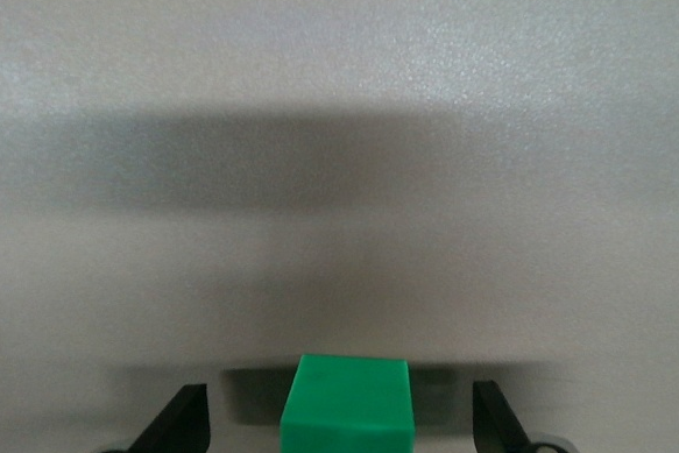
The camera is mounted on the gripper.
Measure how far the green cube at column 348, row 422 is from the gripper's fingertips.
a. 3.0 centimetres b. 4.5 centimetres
b

